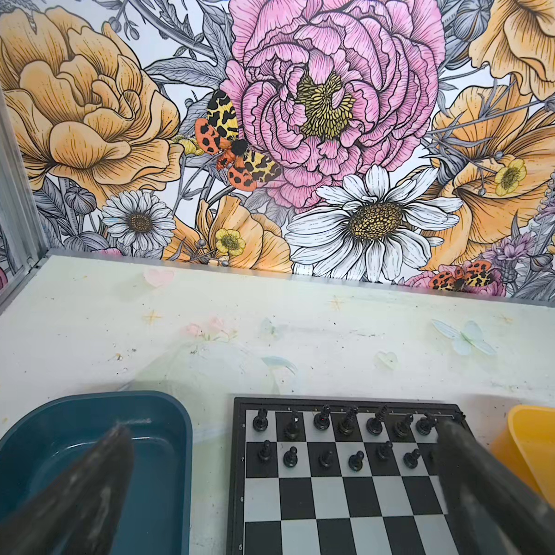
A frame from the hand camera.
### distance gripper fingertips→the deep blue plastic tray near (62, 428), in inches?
About 13.4 inches

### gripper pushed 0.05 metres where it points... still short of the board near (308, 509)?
Yes

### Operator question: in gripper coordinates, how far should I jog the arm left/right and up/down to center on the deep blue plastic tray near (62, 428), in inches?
9.0 inches to the left / 7.7 inches down

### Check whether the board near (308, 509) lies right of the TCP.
Yes

